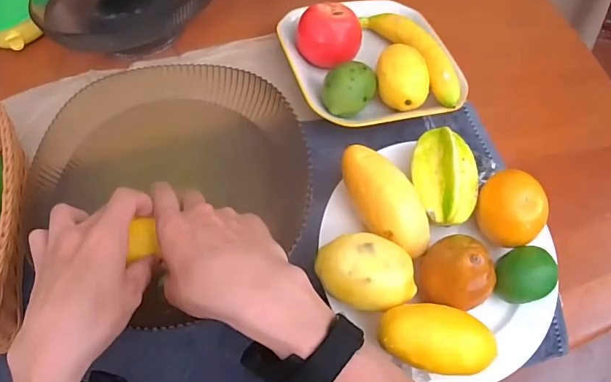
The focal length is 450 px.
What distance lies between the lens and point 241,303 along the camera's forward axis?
0.885 ft

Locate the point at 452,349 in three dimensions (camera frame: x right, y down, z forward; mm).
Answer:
(119, 120, 327)

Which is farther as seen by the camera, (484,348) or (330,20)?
(330,20)

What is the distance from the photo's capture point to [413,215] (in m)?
0.391

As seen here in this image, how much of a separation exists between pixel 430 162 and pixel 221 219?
0.213m

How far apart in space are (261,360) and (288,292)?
0.061 metres

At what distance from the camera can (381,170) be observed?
1.294 ft

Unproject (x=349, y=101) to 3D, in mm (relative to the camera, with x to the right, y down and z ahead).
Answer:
(46, -93, 462)

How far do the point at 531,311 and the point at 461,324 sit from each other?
11.7 cm

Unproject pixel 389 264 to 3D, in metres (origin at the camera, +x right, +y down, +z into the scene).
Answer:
(0.067, 0.057, 0.350)

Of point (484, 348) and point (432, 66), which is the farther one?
point (432, 66)

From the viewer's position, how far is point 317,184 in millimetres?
481

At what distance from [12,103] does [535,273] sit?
61.7cm

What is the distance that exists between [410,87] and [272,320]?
0.304 meters

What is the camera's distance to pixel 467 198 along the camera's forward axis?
41.1cm

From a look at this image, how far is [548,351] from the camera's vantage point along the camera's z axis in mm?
395

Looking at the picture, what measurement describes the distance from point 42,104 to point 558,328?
0.654m

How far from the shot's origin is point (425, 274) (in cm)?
38.1

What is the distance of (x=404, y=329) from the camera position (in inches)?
12.78

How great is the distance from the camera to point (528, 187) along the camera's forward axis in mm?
382
